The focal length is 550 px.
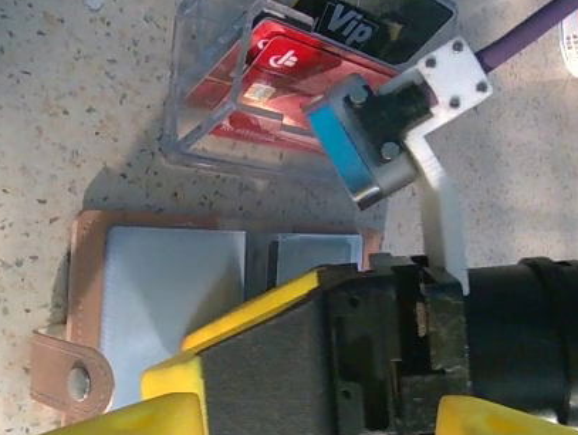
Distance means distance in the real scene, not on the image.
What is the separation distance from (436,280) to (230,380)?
62 millimetres

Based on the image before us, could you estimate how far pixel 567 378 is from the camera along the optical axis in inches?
6.23

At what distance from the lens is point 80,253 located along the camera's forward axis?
0.200m

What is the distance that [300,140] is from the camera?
0.254m

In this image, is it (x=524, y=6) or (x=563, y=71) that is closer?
(x=524, y=6)

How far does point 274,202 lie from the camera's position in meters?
0.262

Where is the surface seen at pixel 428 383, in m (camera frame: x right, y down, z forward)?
(0.036, 0.043, 0.140)

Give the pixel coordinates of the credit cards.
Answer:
[325, 23]

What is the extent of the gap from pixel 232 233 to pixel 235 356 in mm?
91

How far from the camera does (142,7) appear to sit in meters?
0.216

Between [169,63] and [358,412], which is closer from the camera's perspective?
[358,412]

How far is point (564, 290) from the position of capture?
167mm

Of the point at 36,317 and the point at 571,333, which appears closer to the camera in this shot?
the point at 571,333

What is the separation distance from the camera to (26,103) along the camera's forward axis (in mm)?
191

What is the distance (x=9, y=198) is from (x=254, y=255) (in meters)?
0.103

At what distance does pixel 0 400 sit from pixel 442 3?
0.738ft

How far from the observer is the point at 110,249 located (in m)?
0.204

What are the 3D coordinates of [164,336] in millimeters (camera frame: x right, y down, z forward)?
(-49, 46, 217)
